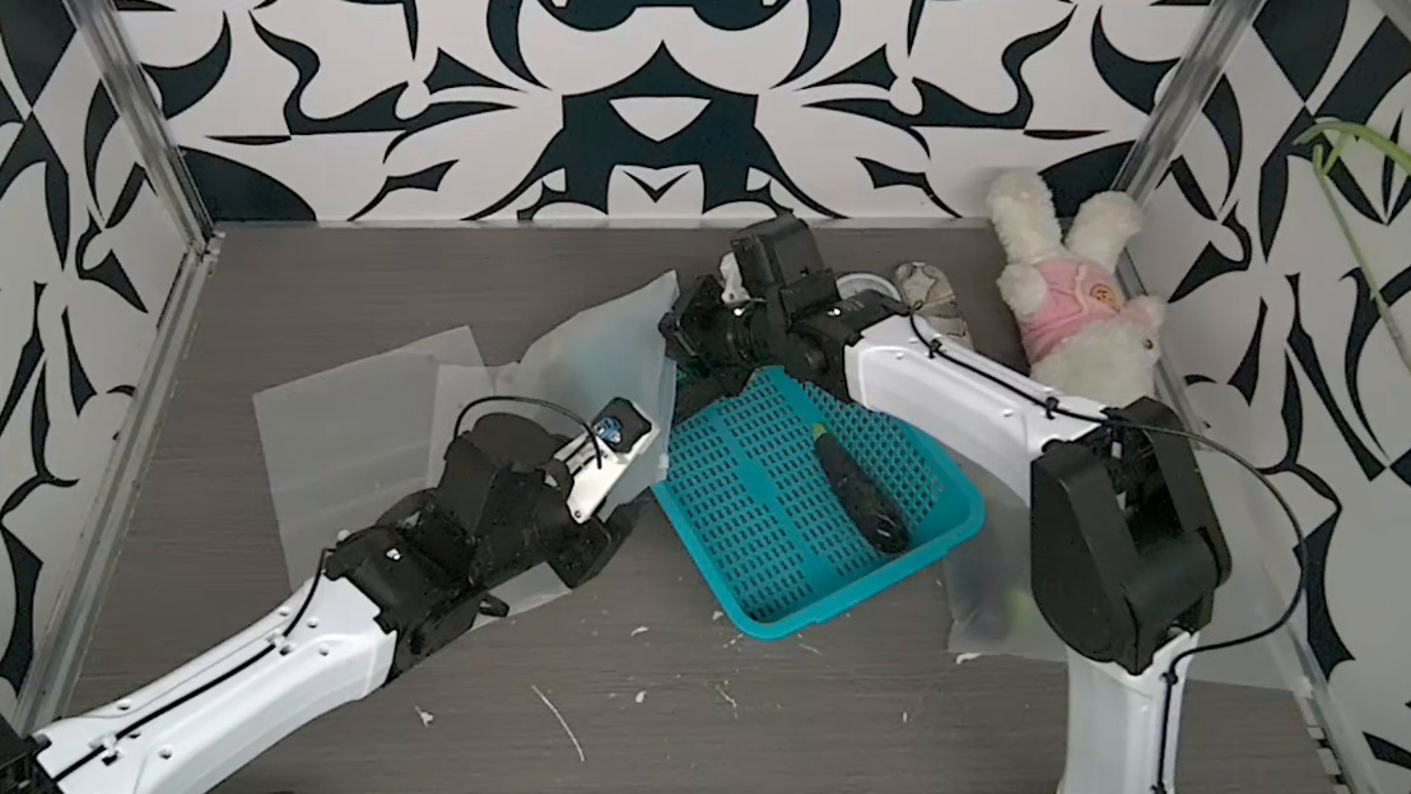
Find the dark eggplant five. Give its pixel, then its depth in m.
(876, 512), 0.931 m
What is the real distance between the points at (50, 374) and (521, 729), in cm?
57.9
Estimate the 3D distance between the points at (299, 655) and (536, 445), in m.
0.190
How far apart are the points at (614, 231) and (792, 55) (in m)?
0.323
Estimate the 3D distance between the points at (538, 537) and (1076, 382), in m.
0.615
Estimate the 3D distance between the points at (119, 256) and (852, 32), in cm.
85.4
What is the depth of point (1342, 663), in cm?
89.3
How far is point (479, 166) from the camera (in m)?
1.189
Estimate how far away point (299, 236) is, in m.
1.223
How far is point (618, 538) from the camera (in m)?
0.707
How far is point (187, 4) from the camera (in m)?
1.014
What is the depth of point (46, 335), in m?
0.952
